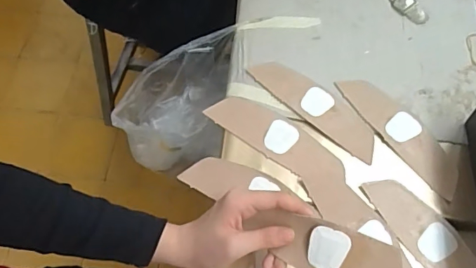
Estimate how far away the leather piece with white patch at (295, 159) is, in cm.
50.0
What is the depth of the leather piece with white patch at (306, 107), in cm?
52.5
